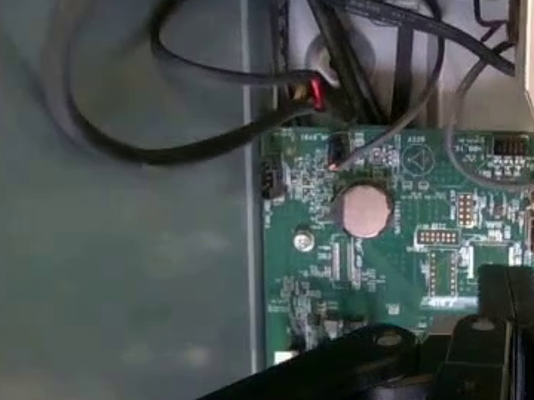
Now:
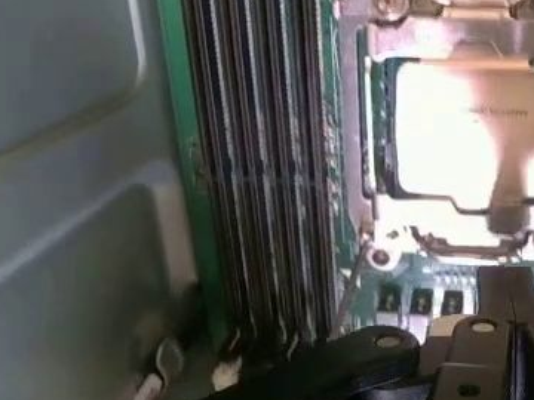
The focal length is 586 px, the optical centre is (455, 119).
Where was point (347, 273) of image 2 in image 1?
out of view
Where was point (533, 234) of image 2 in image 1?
out of view
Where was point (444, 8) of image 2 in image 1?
out of view
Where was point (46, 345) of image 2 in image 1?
out of view
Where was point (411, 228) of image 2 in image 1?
out of view
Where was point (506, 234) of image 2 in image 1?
out of view
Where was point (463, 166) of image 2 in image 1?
out of view
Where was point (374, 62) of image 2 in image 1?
out of view
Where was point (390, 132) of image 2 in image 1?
out of view
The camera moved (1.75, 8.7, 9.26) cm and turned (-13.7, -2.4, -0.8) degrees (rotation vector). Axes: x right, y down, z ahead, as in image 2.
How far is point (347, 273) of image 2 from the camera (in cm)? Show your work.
Match in image 1: out of view, so can't triangulate
Estimated depth ≈ 18.9 cm
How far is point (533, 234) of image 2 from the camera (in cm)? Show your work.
Match in image 1: out of view, so can't triangulate
Estimated depth ≈ 17.3 cm
